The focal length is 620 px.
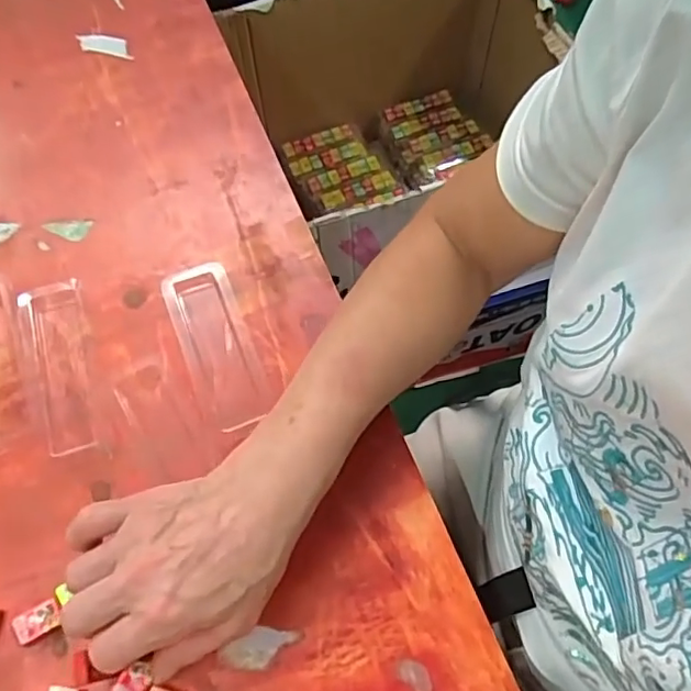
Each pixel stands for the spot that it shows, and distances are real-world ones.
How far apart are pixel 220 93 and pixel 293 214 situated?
0.154 metres

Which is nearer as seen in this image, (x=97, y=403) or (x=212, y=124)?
(x=97, y=403)

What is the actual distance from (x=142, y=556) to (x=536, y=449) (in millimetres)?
215

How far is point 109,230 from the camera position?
0.495 metres

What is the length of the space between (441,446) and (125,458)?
0.267m

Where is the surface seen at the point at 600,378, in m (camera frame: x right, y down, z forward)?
(0.105, 0.014, 0.252)

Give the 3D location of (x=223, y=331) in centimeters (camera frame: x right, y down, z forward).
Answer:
(-8.8, -1.0, 45.3)

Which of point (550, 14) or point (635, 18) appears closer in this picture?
point (635, 18)

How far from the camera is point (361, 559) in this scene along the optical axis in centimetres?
37.9

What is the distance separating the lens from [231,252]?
1.569ft

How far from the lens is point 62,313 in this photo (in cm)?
46.2

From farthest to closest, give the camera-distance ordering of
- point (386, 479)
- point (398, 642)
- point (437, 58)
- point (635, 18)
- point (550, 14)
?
point (437, 58), point (550, 14), point (386, 479), point (398, 642), point (635, 18)

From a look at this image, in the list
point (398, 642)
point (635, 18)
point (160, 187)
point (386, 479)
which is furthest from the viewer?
point (160, 187)

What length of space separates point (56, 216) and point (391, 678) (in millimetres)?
413

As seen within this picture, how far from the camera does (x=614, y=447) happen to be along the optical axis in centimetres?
26.2

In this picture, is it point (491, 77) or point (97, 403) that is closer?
point (97, 403)

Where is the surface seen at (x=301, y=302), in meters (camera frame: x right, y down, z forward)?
(-0.032, -0.032, 0.462)

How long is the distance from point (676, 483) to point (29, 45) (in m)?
0.645

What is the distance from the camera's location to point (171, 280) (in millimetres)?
467

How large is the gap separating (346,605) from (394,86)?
87.4cm

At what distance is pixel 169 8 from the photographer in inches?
24.41

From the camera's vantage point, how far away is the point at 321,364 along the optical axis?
36.8 cm

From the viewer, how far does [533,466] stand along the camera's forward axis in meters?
0.338
